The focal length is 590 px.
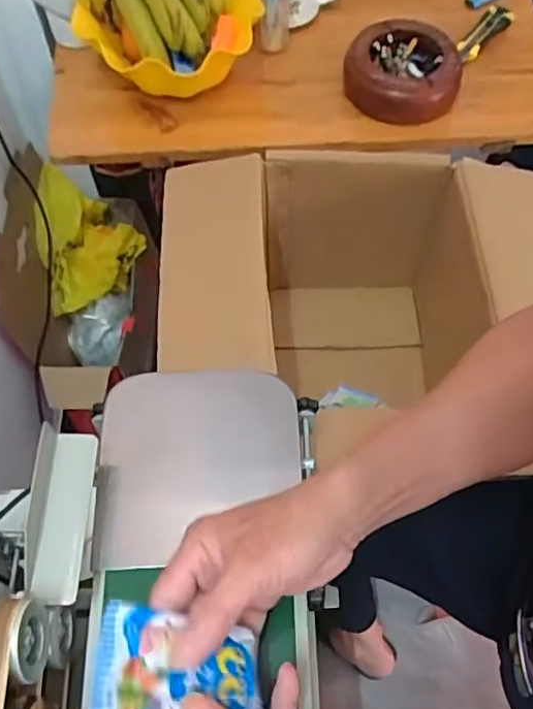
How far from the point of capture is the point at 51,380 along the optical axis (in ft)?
3.216

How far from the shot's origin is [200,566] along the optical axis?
0.333m

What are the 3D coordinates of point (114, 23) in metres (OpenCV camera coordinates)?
(-0.194, -0.420, 0.926)

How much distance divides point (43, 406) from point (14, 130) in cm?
43.2

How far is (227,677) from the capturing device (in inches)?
12.37

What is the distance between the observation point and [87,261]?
44.00 inches

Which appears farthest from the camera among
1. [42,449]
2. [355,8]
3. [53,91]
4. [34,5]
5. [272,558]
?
[355,8]

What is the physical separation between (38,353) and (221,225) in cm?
46.5

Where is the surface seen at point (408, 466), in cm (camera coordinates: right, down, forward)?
(9.0, 7.3, 35.9)

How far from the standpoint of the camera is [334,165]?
86.3 cm

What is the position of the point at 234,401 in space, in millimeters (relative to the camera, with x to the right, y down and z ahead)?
(-25, 47, 514)

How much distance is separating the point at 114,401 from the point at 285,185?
49.4 cm

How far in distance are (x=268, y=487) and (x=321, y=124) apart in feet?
2.001

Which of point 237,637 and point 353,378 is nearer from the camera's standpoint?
point 237,637

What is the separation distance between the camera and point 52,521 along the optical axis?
0.404 m

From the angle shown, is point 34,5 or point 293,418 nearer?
point 293,418

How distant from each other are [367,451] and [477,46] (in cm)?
87.5

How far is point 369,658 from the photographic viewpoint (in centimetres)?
85.3

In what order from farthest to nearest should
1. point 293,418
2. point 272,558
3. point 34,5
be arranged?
point 34,5
point 293,418
point 272,558

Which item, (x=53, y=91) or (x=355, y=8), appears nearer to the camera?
(x=53, y=91)

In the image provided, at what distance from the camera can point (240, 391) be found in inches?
20.17

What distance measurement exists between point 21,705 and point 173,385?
0.850 feet

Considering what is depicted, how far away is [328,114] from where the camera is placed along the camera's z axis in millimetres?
952
